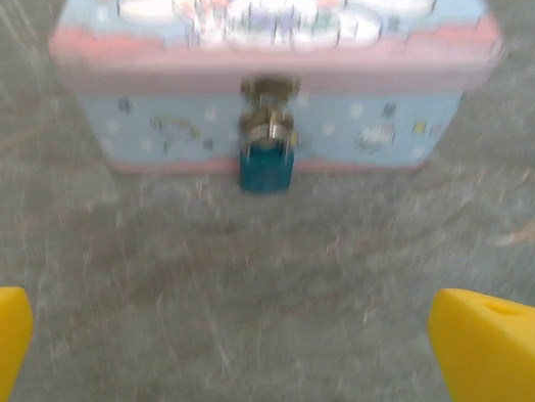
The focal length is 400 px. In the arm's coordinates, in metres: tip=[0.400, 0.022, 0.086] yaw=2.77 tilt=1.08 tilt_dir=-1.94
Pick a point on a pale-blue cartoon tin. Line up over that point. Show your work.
Pale-blue cartoon tin: pixel (270, 35)
Where the gripper would land: (233, 365)
Error right in the image ≈ 0.016 m
Error up in the image ≈ 0.103 m
Image right, in the arm's axes = (cos(yaw), sin(yaw)) = (cos(2.77), sin(2.77)) = (-0.932, 0.363)
Image up, in the arm's axes = (-sin(yaw), cos(yaw)) = (-0.363, -0.932)
Move = error right × image right + error up × image up = 0.016 × (-0.932, 0.363) + 0.103 × (-0.363, -0.932) = (-0.052, -0.090) m
Goal = tip + move = (0.400, 0.022) + (-0.052, -0.090) = (0.348, -0.068) m
Length of the move = √((-0.052)² + (-0.090)²) = 0.104 m
Lined up before the move (within 0.02 m)? 0.104 ≥ 0.02, so no
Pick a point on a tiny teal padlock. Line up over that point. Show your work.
Tiny teal padlock: pixel (266, 163)
Where the gripper would land: (233, 365)
Error right in the image ≈ 0.017 m
Error up in the image ≈ 0.078 m
Image right, in the arm's axes = (cos(yaw), sin(yaw)) = (cos(2.77), sin(2.77)) = (-0.932, 0.363)
Image up, in the arm's axes = (-sin(yaw), cos(yaw)) = (-0.363, -0.932)
Move = error right × image right + error up × image up = 0.017 × (-0.932, 0.363) + 0.078 × (-0.363, -0.932) = (-0.044, -0.067) m
Goal = tip + move = (0.400, 0.022) + (-0.044, -0.067) = (0.356, -0.045) m
Length of the move = √((-0.044)² + (-0.067)²) = 0.080 m
Lined up before the move (within 0.02 m)? 0.080 ≥ 0.02, so no
